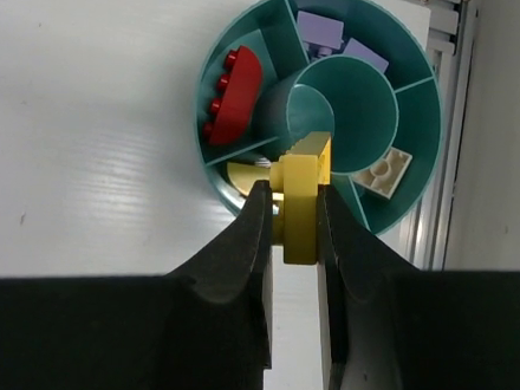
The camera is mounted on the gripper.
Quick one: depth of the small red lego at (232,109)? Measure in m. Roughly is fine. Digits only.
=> 0.27
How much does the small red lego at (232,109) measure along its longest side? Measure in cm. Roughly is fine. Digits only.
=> 6
